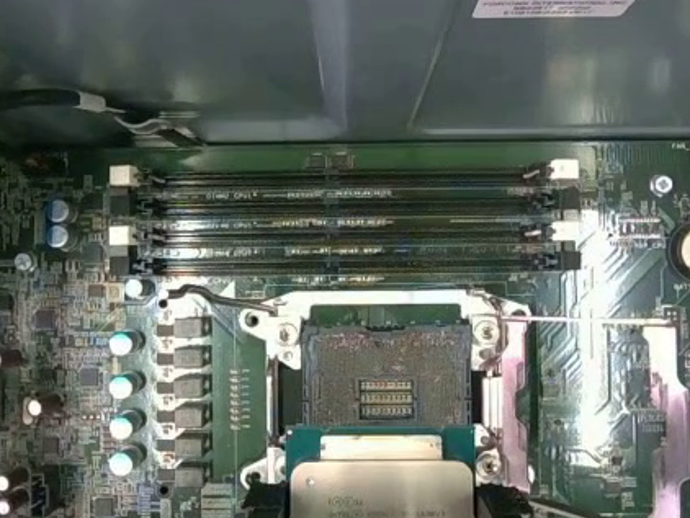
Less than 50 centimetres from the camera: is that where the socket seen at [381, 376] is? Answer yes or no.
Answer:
Yes
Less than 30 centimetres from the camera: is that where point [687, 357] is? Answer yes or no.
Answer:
Yes
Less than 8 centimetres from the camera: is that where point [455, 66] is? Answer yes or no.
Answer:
No
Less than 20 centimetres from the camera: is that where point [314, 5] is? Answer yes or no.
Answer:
Yes
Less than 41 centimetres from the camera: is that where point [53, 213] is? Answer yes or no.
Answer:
Yes
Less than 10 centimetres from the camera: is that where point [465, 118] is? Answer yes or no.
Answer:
No
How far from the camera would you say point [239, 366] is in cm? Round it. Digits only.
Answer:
23
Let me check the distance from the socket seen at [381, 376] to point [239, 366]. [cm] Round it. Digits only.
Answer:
5
